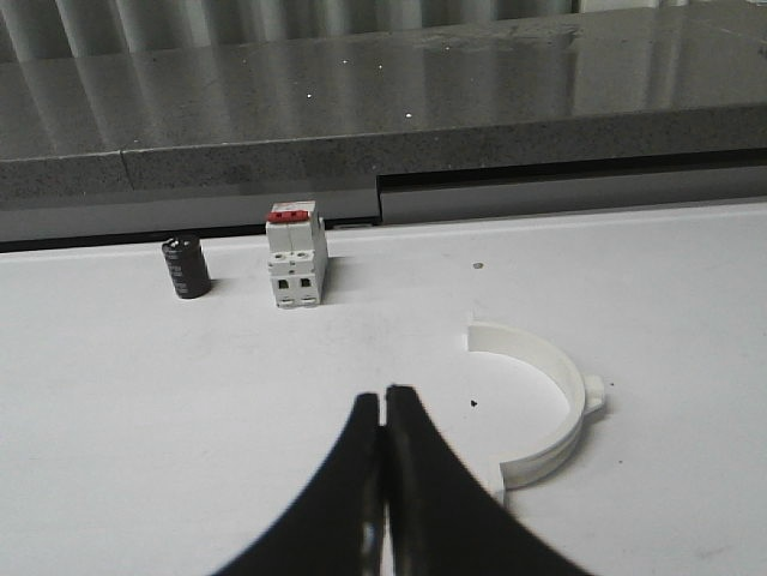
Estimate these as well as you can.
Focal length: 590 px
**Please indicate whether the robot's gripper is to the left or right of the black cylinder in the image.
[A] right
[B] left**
A

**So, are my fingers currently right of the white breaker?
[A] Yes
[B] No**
A

